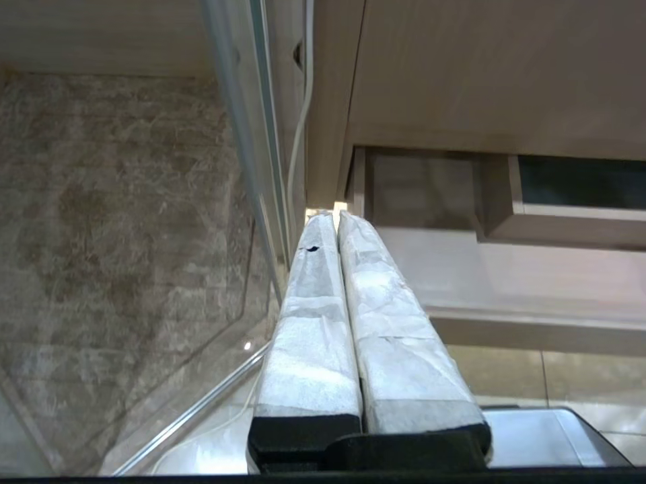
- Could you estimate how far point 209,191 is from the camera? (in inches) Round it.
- Somewhere near 38 in.
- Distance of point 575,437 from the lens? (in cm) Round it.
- Around 66 cm.
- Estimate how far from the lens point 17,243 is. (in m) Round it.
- Around 0.88 m.
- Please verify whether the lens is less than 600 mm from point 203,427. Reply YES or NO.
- NO
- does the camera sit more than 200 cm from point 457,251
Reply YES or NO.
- NO
